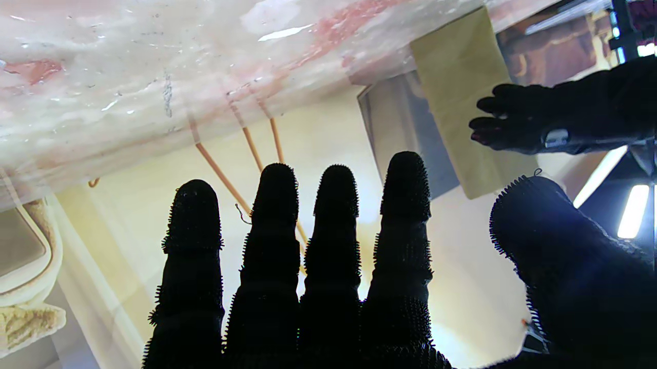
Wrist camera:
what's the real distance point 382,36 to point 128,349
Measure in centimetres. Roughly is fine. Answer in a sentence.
The estimated distance from point 128,349 to point 382,36 is 59 centimetres.
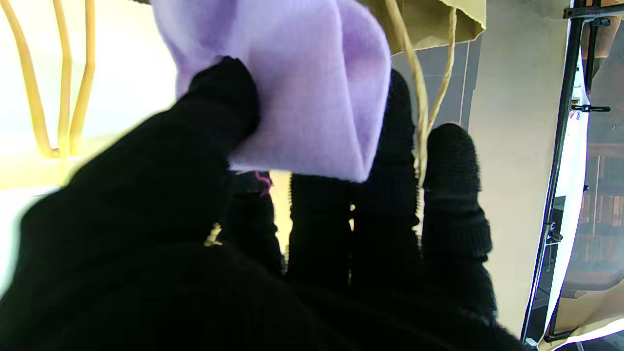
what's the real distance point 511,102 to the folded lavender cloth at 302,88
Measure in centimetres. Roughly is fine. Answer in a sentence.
The estimated distance from the folded lavender cloth at 302,88 to point 511,102 is 60 centimetres.
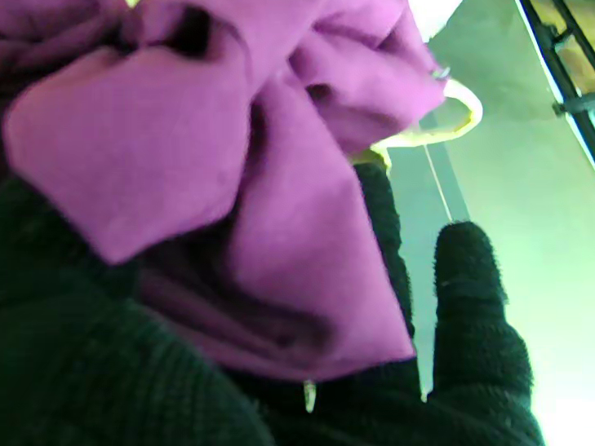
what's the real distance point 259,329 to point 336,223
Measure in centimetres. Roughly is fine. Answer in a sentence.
The estimated distance from point 336,223 to point 259,329 is 3 centimetres.
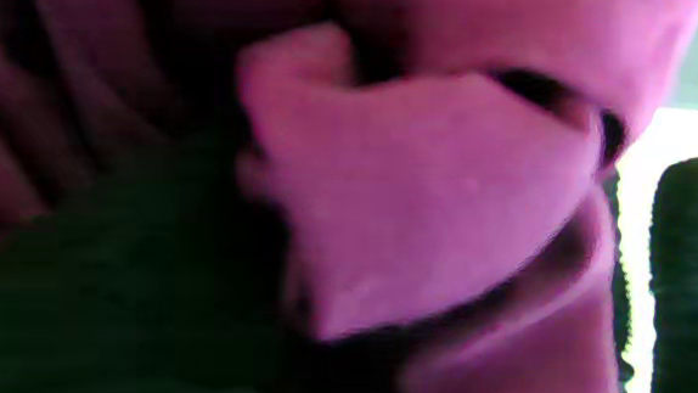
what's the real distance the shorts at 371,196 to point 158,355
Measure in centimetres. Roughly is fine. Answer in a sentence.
The estimated distance from point 158,355 to the shorts at 371,196 is 3 centimetres.
